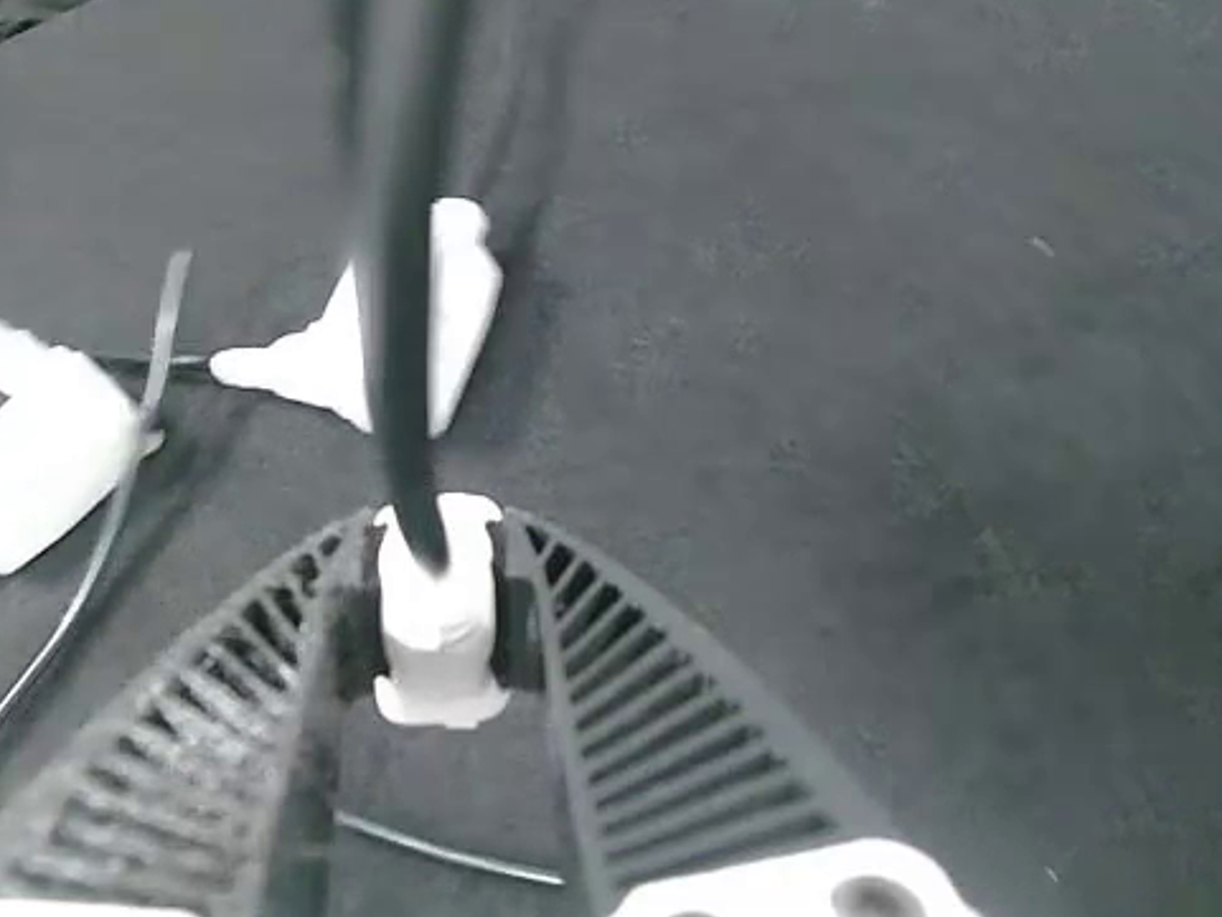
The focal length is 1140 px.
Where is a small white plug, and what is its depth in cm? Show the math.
Pixel: (438, 621)
Opposite edges: (382, 610), (494, 610)
Size in pixels = 494 - 382 = 112 px
Actual size: about 1.2 cm
Distance = focal length * actual size / size in pixels = 1140 * 1.2 / 112 = 12.2 cm
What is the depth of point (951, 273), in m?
0.232
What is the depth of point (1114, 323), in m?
0.216
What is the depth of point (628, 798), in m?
0.090
